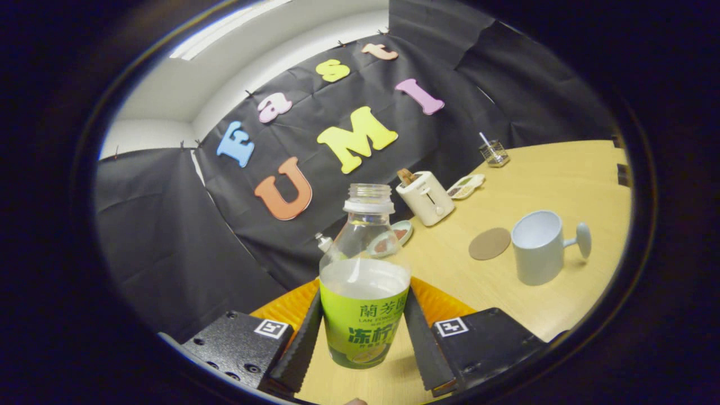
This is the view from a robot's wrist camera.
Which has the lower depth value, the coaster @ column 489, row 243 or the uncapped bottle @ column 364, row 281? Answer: the uncapped bottle
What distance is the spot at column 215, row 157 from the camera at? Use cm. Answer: 82.9 cm
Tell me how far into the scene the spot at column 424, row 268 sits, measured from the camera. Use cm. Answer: 39.8 cm
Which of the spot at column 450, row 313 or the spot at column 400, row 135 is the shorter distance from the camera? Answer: the spot at column 450, row 313
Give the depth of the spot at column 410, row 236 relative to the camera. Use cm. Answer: 64.2 cm
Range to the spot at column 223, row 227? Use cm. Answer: 74.5 cm
